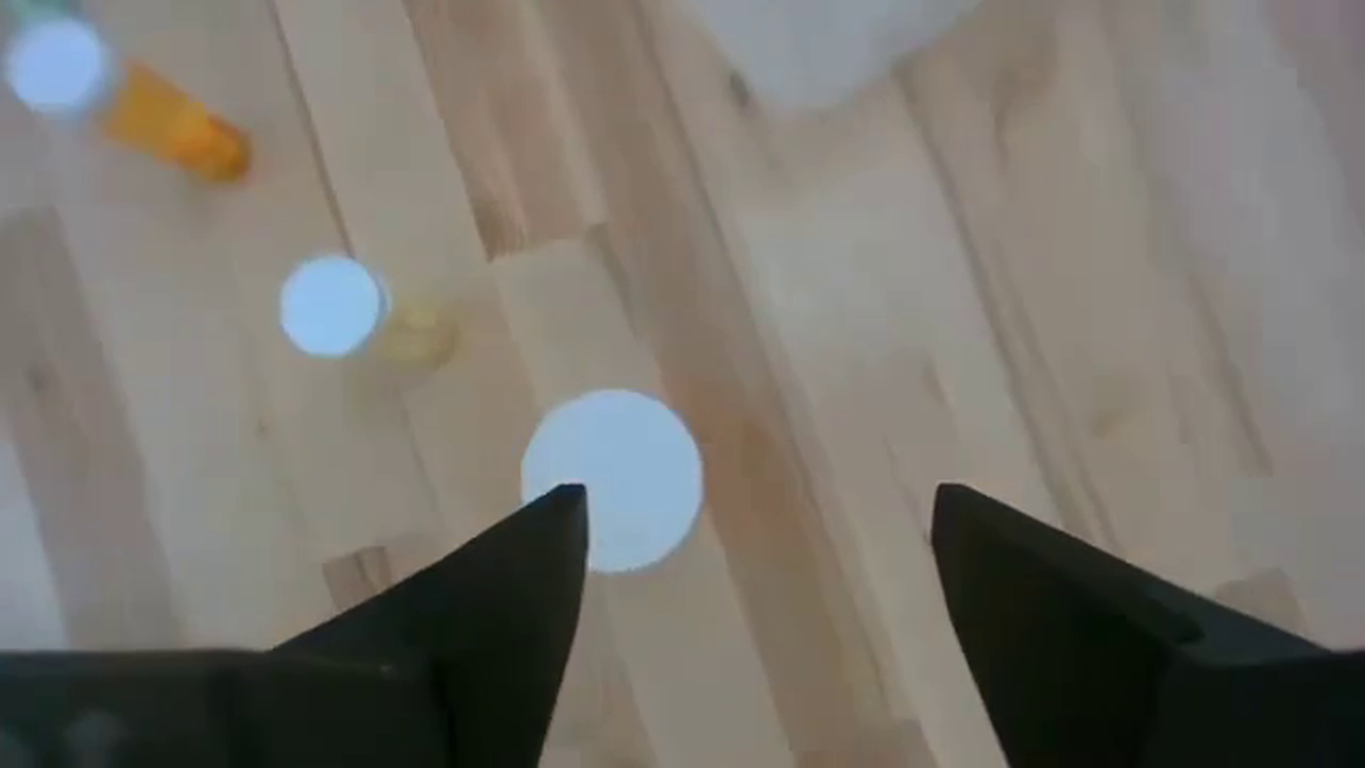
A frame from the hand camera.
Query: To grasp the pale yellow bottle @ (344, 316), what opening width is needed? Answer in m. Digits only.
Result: 0.021
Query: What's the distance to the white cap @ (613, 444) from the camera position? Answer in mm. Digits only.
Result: 169
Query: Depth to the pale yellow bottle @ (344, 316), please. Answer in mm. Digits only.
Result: 175
